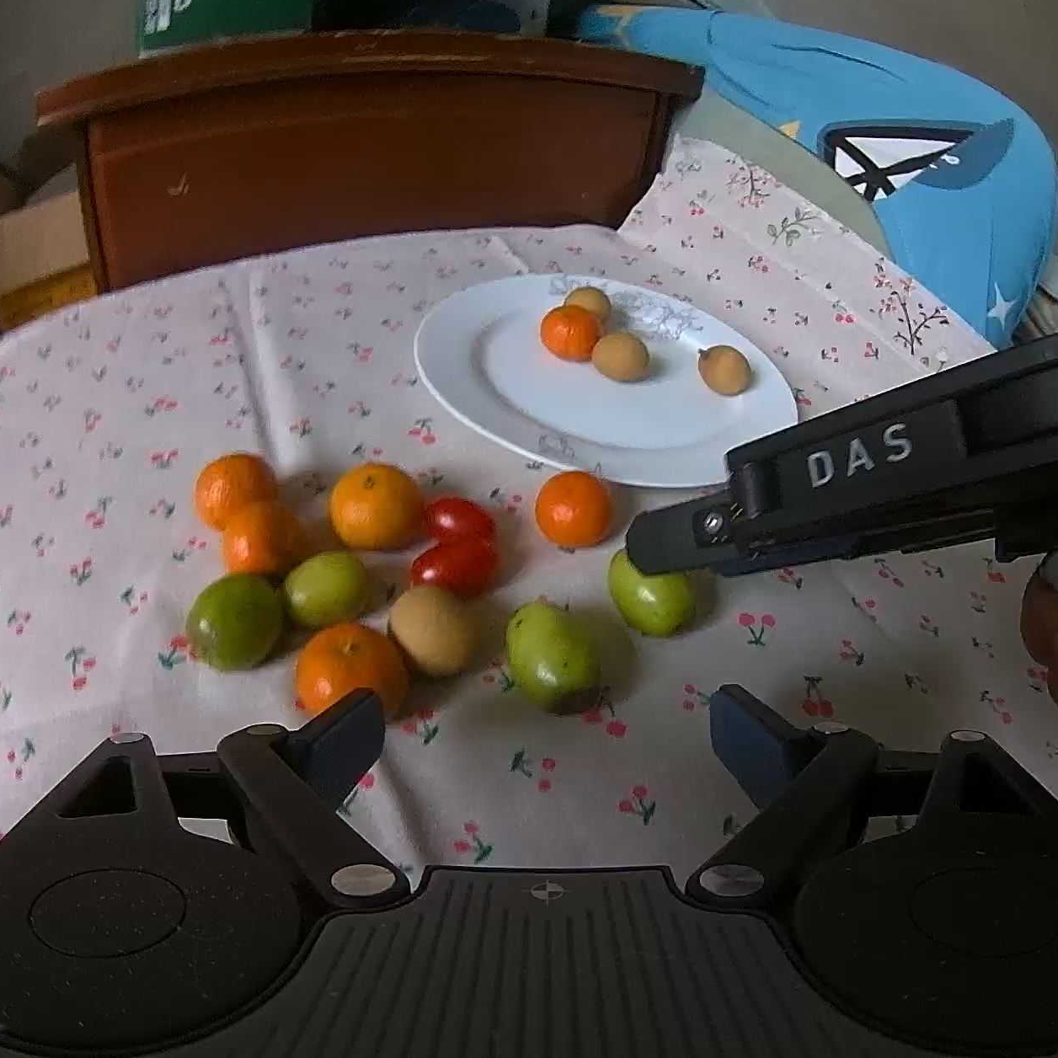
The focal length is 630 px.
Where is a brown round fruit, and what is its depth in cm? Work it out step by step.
Pixel: (621, 356)
Edge pixels: (591, 357), (649, 357)
Apparent size = 649 − 591 = 58 px
Real size ≈ 2.9 cm
Distance from the camera = focal length × real size ÷ apparent size = 630 × 2.9 ÷ 58 = 31.5 cm
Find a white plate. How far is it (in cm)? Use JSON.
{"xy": [658, 432], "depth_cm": 29.2}
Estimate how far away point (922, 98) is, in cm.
25.1
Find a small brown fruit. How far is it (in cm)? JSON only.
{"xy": [592, 299], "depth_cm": 33.5}
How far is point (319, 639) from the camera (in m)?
0.170
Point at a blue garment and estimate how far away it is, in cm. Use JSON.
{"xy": [967, 208], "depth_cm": 25.7}
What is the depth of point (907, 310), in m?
0.313
